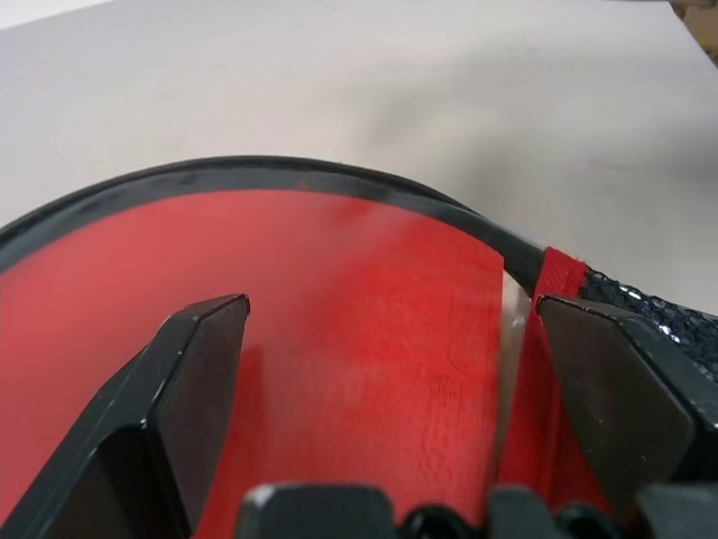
What is the distance between the camera and point (451, 456) (inches)?
3.6
How far would I have to move to get from point (417, 418) to point (525, 447) in a straight line (inches)?
0.9
How much distance separates the camera from point (525, 447) (inches)?
3.7
Distance of point (331, 160) from the lens (inches)?
8.6
depth of point (484, 475)
[inches]
3.5
How far does the camera sit from point (381, 464) (inches)?
3.6
How far off is point (484, 475) from point (381, 464) (inches)?
0.8
Depth estimate for point (251, 412), please. [inches]
4.0
